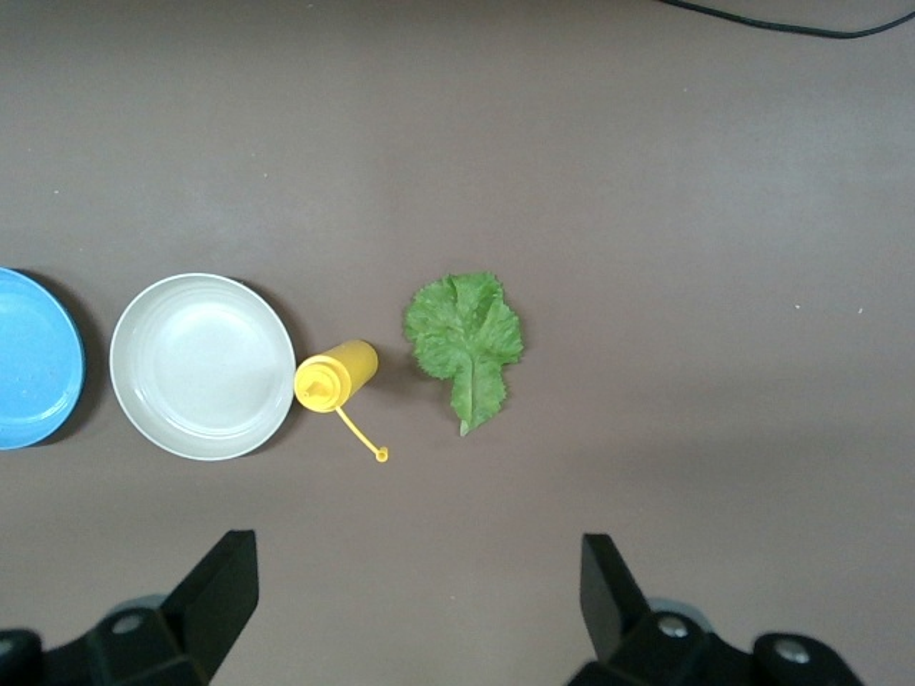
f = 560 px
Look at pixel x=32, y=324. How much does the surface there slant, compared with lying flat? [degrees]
3°
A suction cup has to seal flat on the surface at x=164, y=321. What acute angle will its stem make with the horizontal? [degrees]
75°
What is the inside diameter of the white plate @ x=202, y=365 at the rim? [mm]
185 millimeters
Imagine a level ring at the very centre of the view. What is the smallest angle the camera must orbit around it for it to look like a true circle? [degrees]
7°
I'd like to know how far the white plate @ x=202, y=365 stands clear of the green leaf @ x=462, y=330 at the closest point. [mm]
119 millimeters
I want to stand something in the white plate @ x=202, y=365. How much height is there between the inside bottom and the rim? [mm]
19 millimeters
